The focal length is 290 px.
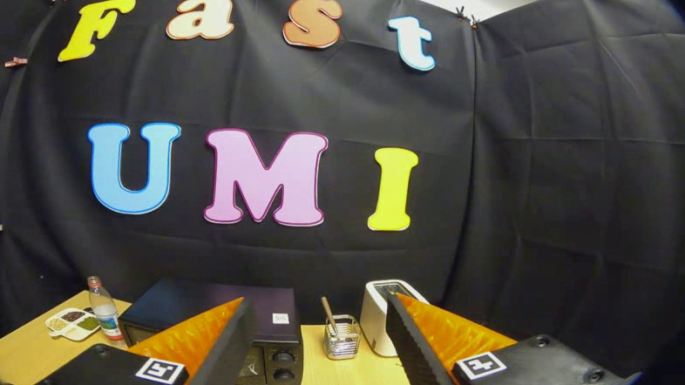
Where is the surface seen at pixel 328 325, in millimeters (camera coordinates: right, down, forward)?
(-32, 400, 675)

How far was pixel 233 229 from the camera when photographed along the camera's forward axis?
2.797ft

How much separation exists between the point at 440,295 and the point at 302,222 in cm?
77.3

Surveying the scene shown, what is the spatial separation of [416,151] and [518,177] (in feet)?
1.690

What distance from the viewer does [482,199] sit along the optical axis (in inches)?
48.04

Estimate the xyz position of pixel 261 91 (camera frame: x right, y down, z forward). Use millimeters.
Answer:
(-287, -412, 932)

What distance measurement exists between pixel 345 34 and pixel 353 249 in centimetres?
103.9

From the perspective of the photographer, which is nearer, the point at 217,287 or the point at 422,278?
the point at 217,287

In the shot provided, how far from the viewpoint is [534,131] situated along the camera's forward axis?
1076 millimetres

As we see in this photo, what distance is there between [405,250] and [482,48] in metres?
1.382

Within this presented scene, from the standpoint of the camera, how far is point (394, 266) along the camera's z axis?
3.492 ft

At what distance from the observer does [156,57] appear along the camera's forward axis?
775mm

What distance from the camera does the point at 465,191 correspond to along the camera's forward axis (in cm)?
124.1

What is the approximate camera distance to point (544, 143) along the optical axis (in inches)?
40.72

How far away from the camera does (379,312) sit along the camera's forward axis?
625mm

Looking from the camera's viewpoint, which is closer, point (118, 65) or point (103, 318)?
point (103, 318)

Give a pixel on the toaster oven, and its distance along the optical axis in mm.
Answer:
(272, 333), 447 mm

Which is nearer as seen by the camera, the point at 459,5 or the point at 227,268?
the point at 227,268
